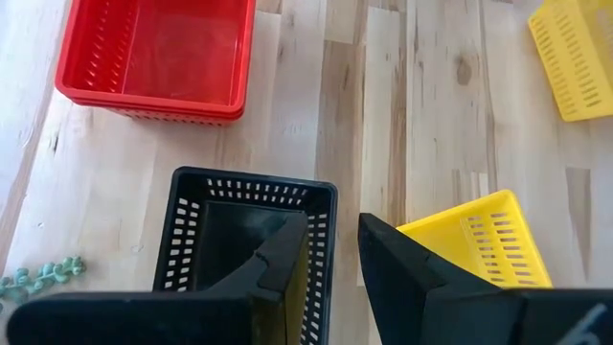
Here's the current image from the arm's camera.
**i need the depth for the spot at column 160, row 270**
~19 cm

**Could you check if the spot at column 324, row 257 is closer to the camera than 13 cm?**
no

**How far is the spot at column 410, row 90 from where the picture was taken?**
~32 cm

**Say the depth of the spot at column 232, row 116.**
~21 cm

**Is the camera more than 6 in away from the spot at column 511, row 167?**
yes

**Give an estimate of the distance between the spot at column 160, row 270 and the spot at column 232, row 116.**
~11 cm

